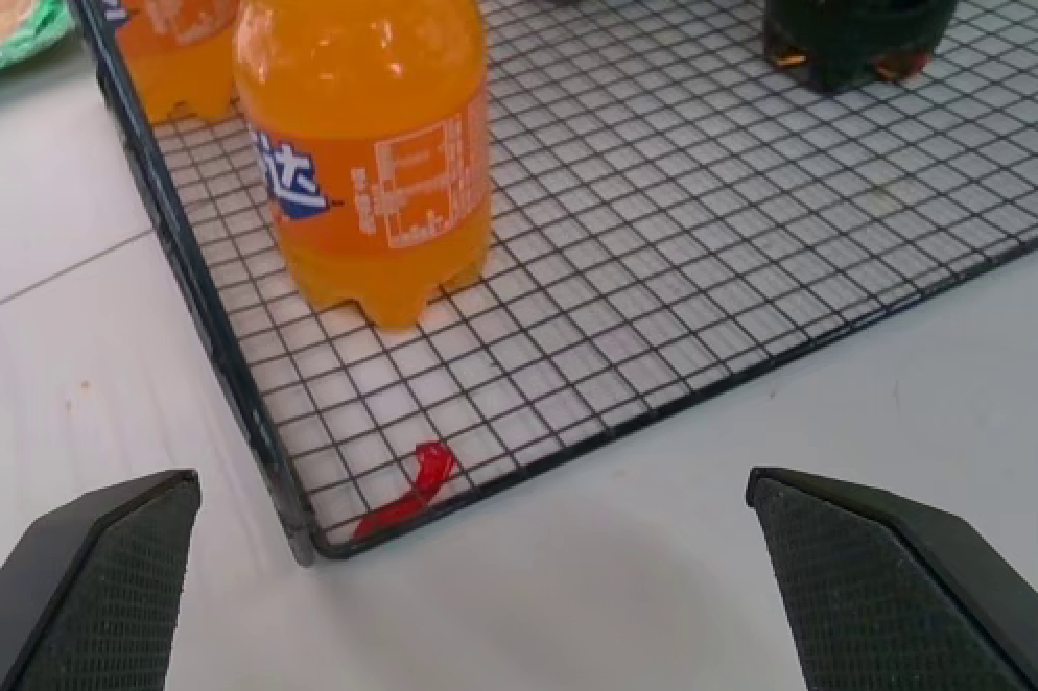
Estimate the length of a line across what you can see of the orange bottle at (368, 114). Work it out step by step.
True span ≈ 5.7 cm
Endpoints: (251, 127), (485, 102)
Span in pixels = √((485 − 251)² + (127 − 102)²) = 235 px
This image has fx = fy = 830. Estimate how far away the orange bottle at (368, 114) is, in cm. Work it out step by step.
Distance = focal length × true span / span in pixels = 830 × 5.7 / 235 = 20.1 cm
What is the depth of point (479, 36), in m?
0.195
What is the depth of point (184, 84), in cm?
31.1
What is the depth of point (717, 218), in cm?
26.0
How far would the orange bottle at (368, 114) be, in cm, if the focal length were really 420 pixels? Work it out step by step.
Distance = focal length × true span / span in pixels = 420 × 5.7 / 235 = 10.2 cm
